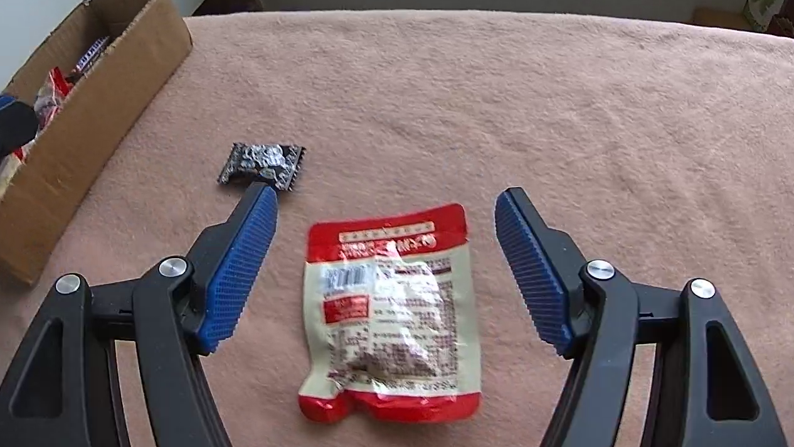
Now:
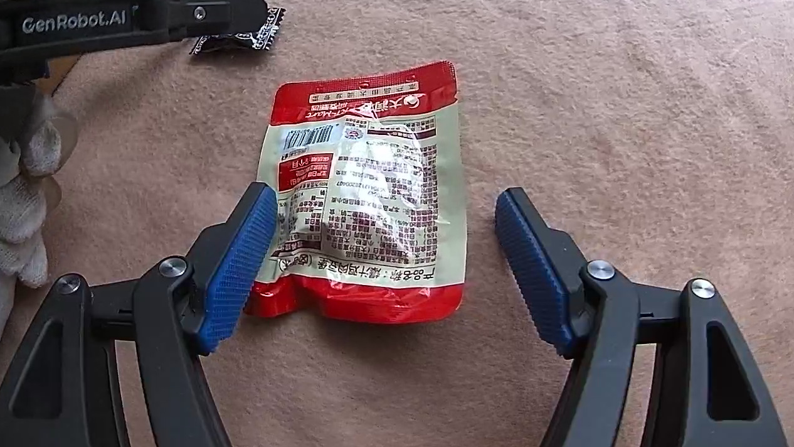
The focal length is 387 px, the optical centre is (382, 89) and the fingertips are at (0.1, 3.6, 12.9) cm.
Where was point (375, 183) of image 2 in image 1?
[406, 318]
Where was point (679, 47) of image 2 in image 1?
[661, 159]
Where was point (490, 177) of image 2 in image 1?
[496, 301]
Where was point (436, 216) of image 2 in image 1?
[456, 340]
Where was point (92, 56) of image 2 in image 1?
[116, 171]
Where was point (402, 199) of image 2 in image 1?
[428, 328]
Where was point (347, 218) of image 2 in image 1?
[387, 348]
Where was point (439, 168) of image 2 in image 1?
[456, 301]
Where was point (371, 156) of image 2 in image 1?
[400, 295]
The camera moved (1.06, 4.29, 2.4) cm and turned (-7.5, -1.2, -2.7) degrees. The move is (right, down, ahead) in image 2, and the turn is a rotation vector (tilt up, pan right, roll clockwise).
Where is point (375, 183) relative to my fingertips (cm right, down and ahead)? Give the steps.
In image 1: (406, 318)
Lens distortion: too large to triangulate
Depth by eye ≈ 12.0 cm
Right of the camera = (x − centre x) × depth ÷ focal length = (375 − 382) × 12.0 ÷ 387 = -0.2 cm
Down from the camera = (y − centre y) × depth ÷ focal length = (183 − 89) × 12.0 ÷ 387 = 2.9 cm
Offset = (right, down, depth) − fingertips = (-0.2, 2.9, 12.0) − (0.1, 3.6, 12.9) = (-0.3, -0.7, -0.9) cm
Would closing now pinch that exact spot? yes
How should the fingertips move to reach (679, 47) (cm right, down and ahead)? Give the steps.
In image 1: (661, 159)
Lens distortion: too large to triangulate
Depth by eye ≈ 14.2 cm
Right of the camera ≈ 14.1 cm
Down from the camera ≈ -2.0 cm
Offset = (right, down, depth) − fingertips = (14.1, -2.0, 14.2) − (0.1, 3.6, 12.9) = (14.0, -5.6, 1.3) cm
Would closing now pinch that exact spot? no
